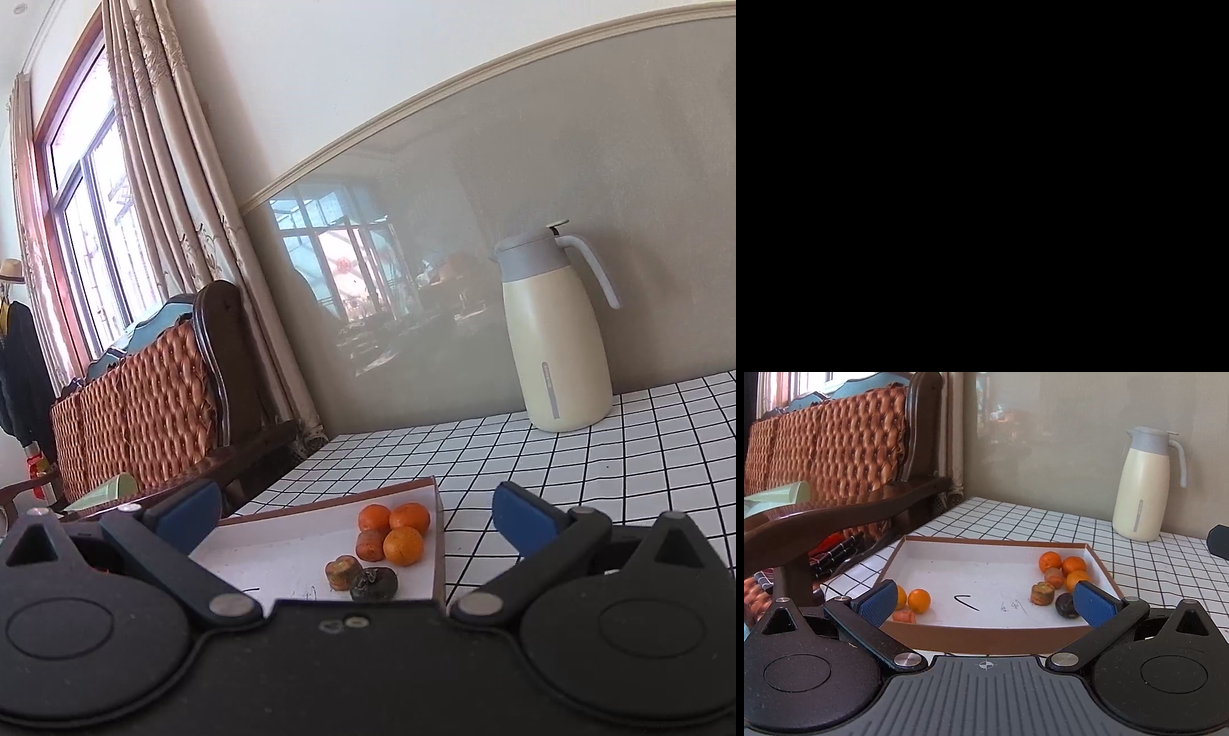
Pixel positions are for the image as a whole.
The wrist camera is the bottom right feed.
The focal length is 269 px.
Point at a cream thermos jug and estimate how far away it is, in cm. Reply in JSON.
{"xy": [1145, 485], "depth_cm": 54.6}
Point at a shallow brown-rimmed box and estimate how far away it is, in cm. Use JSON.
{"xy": [986, 635], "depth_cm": 27.8}
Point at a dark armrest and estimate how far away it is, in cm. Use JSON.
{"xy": [826, 521], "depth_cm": 42.6}
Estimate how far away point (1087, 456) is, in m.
0.715
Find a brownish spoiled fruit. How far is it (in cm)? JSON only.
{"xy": [1042, 592], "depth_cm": 36.9}
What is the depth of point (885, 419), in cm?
73.1
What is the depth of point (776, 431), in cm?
111.0
